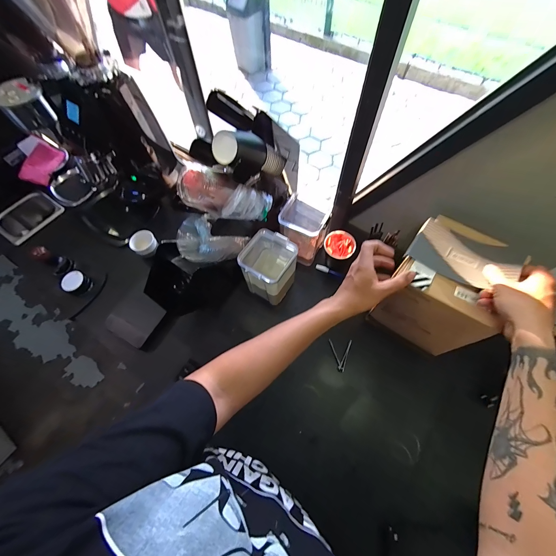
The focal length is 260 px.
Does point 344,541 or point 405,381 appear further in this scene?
point 405,381

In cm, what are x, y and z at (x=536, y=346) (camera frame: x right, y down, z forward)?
(31.1, 8.3, 31.7)

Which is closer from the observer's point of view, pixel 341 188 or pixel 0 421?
pixel 341 188

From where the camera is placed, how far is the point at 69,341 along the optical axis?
1.624 m

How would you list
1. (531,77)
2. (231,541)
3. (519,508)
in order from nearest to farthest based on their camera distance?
(231,541) → (519,508) → (531,77)

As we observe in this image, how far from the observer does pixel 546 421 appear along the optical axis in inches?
11.32

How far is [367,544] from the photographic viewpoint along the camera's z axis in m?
0.475

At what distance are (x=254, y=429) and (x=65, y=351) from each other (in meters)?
1.640

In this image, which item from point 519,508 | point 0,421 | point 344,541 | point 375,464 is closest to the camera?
point 519,508

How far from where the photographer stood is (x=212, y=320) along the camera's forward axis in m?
0.736

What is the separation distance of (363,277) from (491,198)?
453 millimetres

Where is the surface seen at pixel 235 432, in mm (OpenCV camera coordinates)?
(-85, 312, 531)

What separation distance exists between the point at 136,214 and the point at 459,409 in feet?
3.546

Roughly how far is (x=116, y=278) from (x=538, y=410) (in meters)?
0.947

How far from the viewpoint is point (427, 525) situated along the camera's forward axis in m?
0.495

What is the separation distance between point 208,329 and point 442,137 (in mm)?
676

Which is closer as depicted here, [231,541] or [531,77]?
[231,541]

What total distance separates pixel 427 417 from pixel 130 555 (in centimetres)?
60.6

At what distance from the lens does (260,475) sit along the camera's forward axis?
42.0cm

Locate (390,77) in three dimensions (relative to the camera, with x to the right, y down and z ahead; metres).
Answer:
(0.170, -0.302, 0.398)

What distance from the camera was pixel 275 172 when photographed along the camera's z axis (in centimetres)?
57.2

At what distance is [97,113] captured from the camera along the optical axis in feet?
2.142

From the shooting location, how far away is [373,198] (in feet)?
2.053
